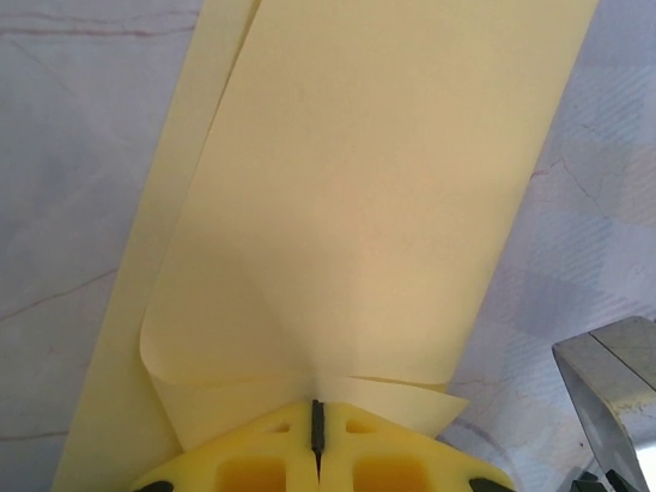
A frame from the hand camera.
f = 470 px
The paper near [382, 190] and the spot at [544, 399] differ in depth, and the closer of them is the paper near [382, 190].
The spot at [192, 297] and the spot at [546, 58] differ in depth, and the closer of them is the spot at [192, 297].
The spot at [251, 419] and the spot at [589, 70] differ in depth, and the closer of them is the spot at [251, 419].
